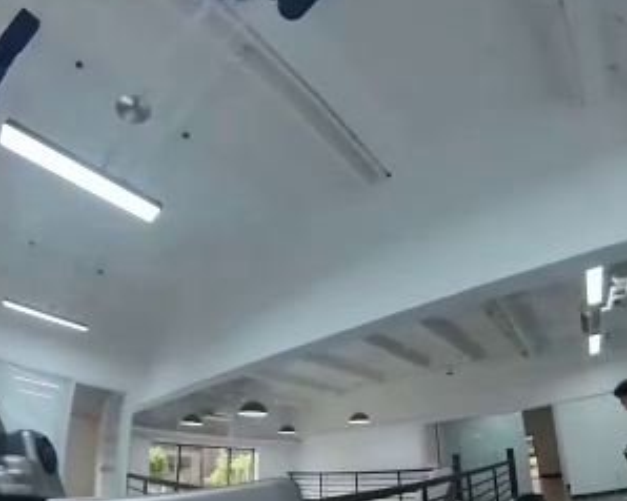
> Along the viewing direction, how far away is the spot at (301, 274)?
The distance from the camera to the spot at (301, 274) is 109.1 inches.
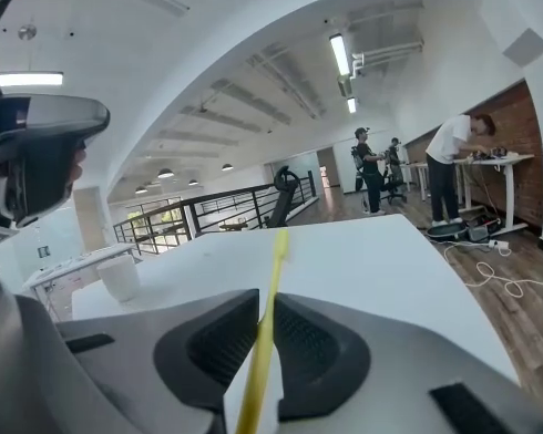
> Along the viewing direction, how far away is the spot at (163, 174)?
The distance from the camera to the spot at (163, 174) is 178.1 inches.
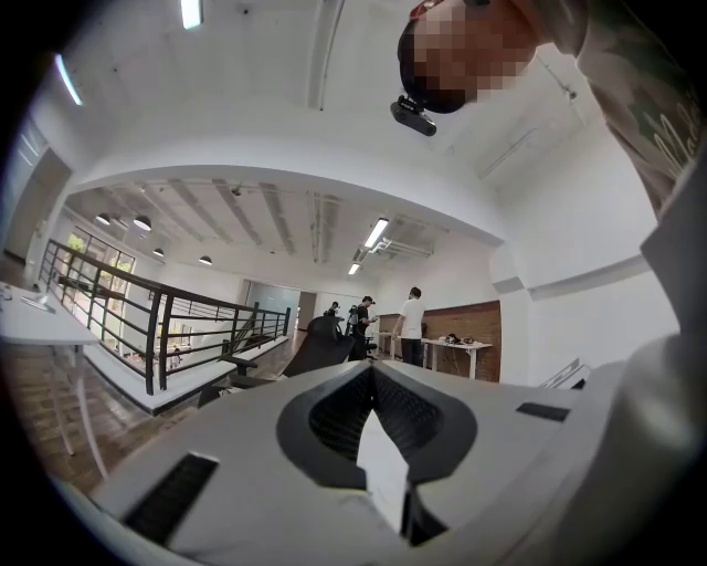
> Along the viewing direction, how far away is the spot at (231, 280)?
The distance from the camera to the spot at (231, 280) is 188.5 inches.
